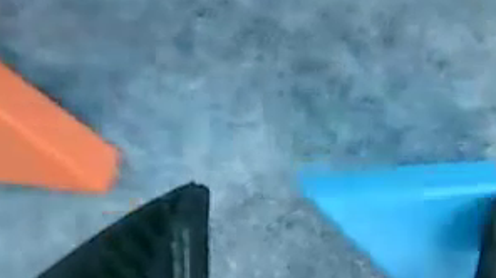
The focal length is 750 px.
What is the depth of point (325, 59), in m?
0.116
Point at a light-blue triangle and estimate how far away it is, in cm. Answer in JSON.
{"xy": [416, 218], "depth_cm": 11.9}
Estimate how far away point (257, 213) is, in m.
0.129
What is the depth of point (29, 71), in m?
0.119
